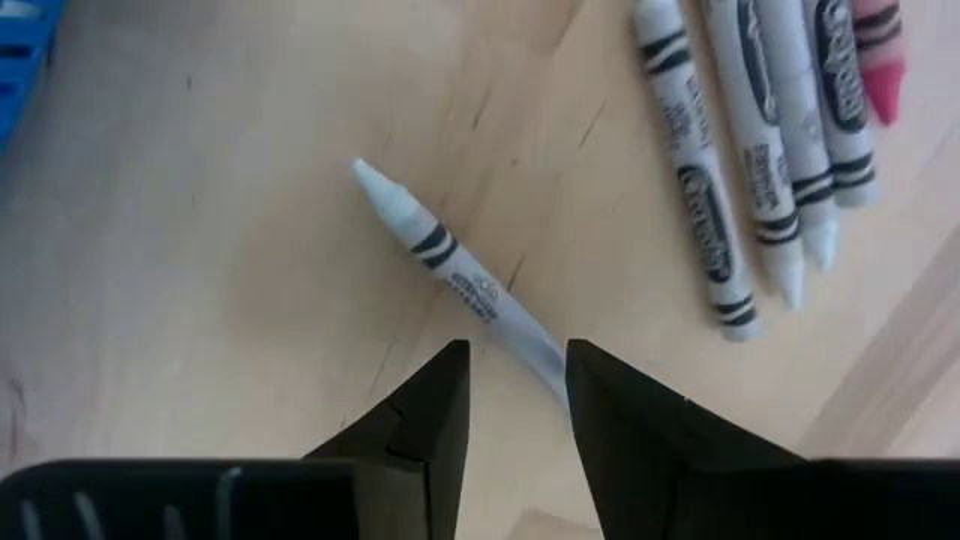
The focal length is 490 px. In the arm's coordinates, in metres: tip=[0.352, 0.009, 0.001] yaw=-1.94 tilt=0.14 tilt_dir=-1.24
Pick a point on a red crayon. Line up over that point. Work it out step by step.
Red crayon: pixel (878, 60)
Going straight down, the gripper lands at: (520, 344)
Gap right in the picture ≈ 0.072 m
Gap up in the picture ≈ 0.063 m
Picture right, in the arm's axes = (cos(yaw), sin(yaw)) = (cos(-1.94), sin(-1.94)) = (-0.361, -0.933)
Picture up, in the arm's axes = (-sin(yaw), cos(yaw)) = (0.933, -0.361)
Move = gap right × picture right + gap up × picture up = 0.072 × (-0.361, -0.933) + 0.063 × (0.933, -0.361) = (0.033, -0.090) m
Target = tip + move = (0.352, 0.009) + (0.033, -0.090) = (0.385, -0.081) m
Length of the move = √(0.033² + (-0.090)²) = 0.096 m
Lined up before the move (within 0.02 m)? 0.096 ≥ 0.02, so no
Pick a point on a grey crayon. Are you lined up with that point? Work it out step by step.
Grey crayon: pixel (456, 272)
Going straight down, the gripper lands at: (520, 344)
Gap right in the picture ≈ -0.015 m
Gap up in the picture ≈ 0.019 m
Picture right, in the arm's axes = (cos(yaw), sin(yaw)) = (cos(-1.94), sin(-1.94)) = (-0.361, -0.933)
Picture up, in the arm's axes = (-sin(yaw), cos(yaw)) = (0.933, -0.361)
Move = gap right × picture right + gap up × picture up = -0.015 × (-0.361, -0.933) + 0.019 × (0.933, -0.361) = (0.023, 0.007) m
Target = tip + move = (0.352, 0.009) + (0.023, 0.007) = (0.375, 0.016) m
Length of the move = √(0.023² + 0.007²) = 0.024 m
Lined up (within 0.02 m)? 0.024 ≥ 0.02, so no
